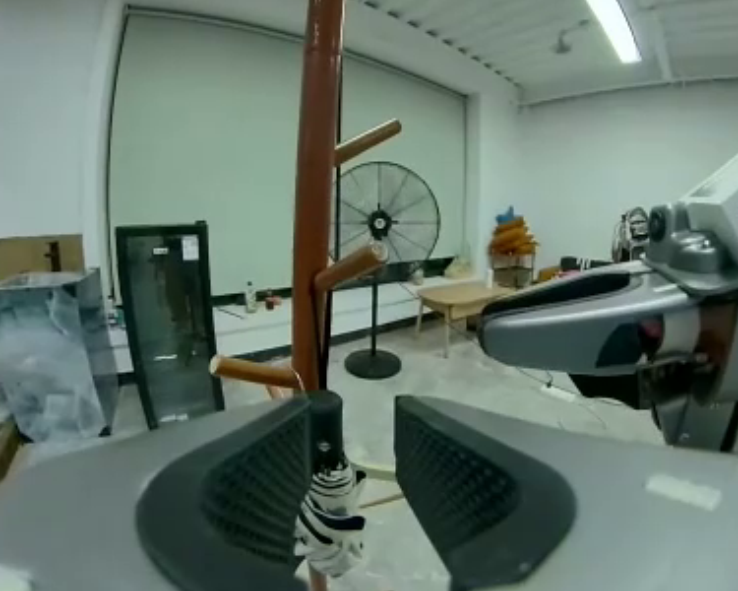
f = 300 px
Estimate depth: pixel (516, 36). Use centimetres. 203.6 cm
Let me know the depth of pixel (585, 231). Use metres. 3.045 m
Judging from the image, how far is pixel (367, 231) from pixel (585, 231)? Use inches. 112.2 in
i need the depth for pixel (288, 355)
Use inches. 87.7 in
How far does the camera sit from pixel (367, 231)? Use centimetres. 188.2 cm
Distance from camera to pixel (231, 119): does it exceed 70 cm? yes
